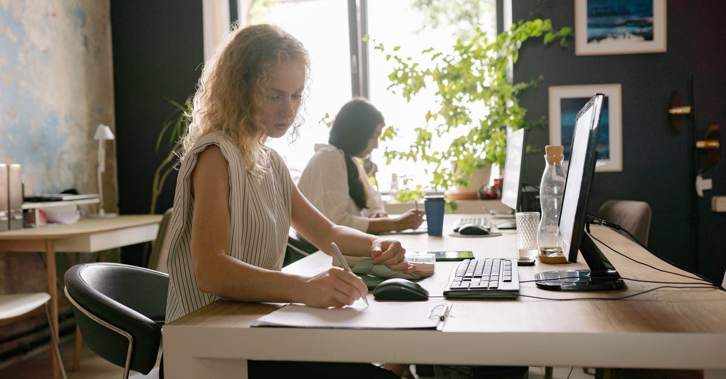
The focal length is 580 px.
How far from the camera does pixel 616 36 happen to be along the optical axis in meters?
3.51

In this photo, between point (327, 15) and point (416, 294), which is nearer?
point (416, 294)

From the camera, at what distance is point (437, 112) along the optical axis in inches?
147

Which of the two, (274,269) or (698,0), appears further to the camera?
(698,0)

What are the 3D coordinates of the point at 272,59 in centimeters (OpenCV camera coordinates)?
(-21, -30, 134)

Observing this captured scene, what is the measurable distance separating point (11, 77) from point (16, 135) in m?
0.33

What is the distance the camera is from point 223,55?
137 centimetres

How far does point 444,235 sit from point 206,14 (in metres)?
2.80

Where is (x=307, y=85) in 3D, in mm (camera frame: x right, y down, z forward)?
(-152, -287, 1594)

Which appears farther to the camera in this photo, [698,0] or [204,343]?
[698,0]

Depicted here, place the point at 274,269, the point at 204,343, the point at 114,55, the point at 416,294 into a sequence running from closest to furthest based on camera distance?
the point at 204,343
the point at 416,294
the point at 274,269
the point at 114,55

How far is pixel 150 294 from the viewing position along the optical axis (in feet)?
5.08

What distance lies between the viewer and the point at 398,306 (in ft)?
3.43

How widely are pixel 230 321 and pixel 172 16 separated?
3718 mm

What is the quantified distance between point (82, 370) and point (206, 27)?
245 centimetres

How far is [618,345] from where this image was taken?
2.69 ft

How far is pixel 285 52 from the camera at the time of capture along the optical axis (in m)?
1.36

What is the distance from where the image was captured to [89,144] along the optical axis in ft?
13.1

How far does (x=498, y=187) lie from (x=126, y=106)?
2.75 meters

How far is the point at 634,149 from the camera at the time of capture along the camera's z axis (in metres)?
3.53

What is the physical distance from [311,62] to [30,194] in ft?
8.82

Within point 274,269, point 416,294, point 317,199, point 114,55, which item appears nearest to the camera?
point 416,294

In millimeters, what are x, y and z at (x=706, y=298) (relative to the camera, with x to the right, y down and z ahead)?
(611, 194, 1030)
